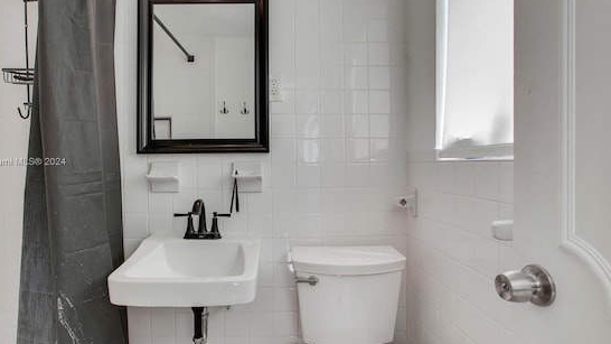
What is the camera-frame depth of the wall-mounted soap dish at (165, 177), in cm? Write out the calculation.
Edges: (146, 177), (179, 177)
True size across the line of sight ≈ 14.6 cm
Size in pixels = 179 − 146 = 33 px
Focal length ≈ 340 px
Distance = focal length × true size ÷ size in pixels = 340 × 14.6 ÷ 33 = 150.4 cm
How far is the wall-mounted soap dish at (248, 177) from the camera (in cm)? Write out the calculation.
Edges: (231, 175), (262, 175)
True size across the line of sight ≈ 13.8 cm
Size in pixels = 262 − 231 = 31 px
Distance = focal length × true size ÷ size in pixels = 340 × 13.8 ÷ 31 = 151.4 cm
